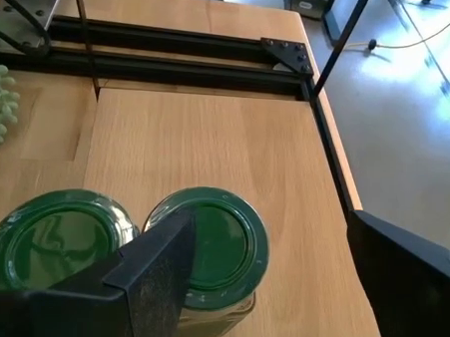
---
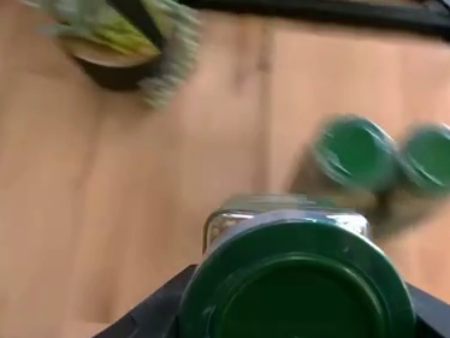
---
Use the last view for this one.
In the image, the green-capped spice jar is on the right.
